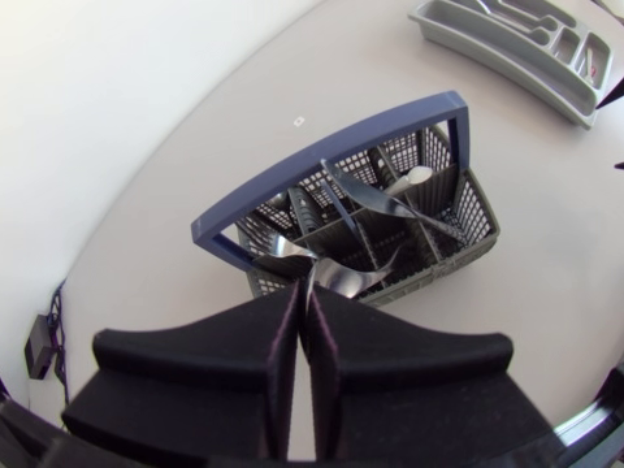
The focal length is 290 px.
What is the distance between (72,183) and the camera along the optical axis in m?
0.50

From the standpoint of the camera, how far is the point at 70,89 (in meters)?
0.37

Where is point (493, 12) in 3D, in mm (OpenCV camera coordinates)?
(373, -433, 380)

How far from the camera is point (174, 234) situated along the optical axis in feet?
1.61

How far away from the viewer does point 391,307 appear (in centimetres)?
33.2

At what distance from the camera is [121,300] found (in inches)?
19.71

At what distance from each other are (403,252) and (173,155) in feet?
1.64

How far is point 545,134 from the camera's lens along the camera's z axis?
30.8 cm

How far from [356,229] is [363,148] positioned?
11.1cm

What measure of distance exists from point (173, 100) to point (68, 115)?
243 millimetres

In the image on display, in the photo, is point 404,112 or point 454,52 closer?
point 404,112

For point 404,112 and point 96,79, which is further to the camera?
point 96,79

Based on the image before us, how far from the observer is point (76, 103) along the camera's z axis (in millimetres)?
399

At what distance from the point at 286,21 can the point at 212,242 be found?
0.63 m

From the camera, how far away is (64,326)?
0.57 meters

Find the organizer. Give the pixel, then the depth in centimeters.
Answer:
[490,40], 36.5 centimeters

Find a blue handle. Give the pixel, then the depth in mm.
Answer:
(328, 141), 167 mm

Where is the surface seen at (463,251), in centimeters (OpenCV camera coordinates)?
(12.1, 1.6, 21.4)

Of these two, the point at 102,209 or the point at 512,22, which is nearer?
the point at 512,22
